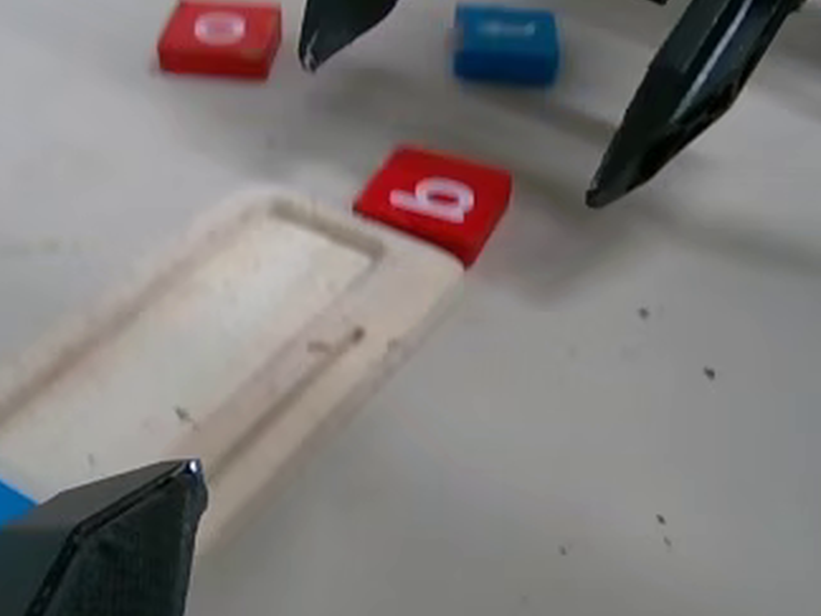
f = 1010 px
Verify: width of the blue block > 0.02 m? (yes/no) yes
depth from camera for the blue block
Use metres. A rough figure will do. 0.29 m
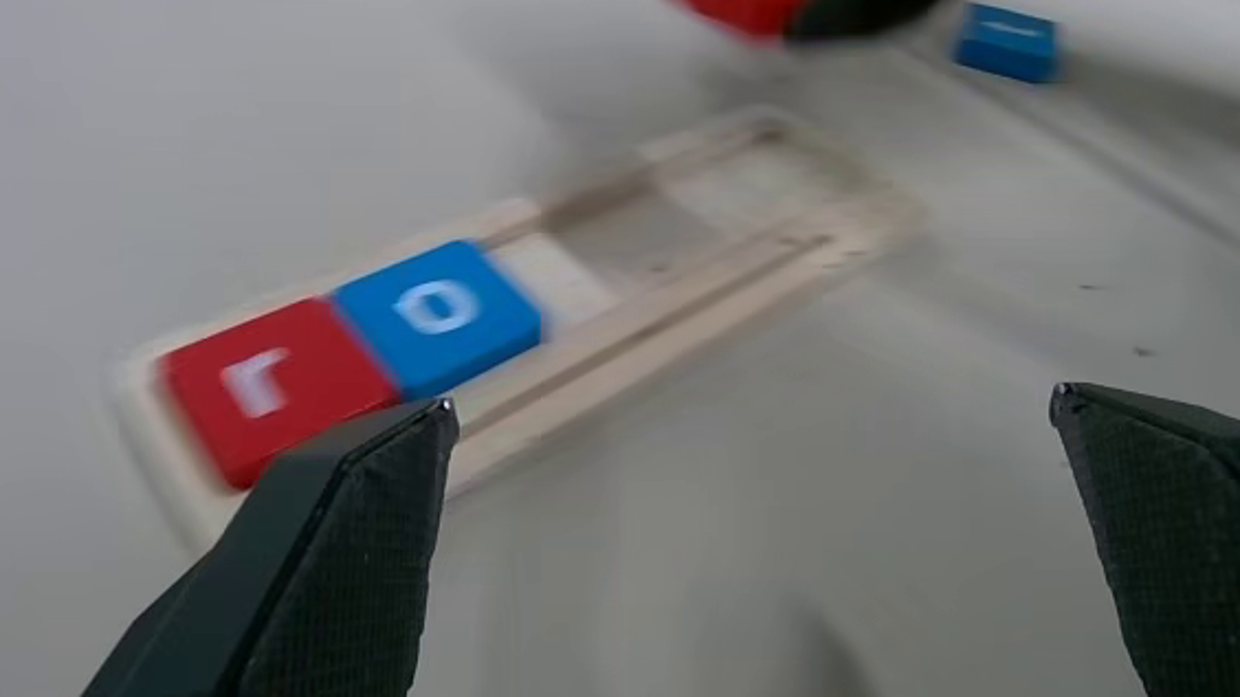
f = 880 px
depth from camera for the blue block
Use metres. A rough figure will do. 0.28 m
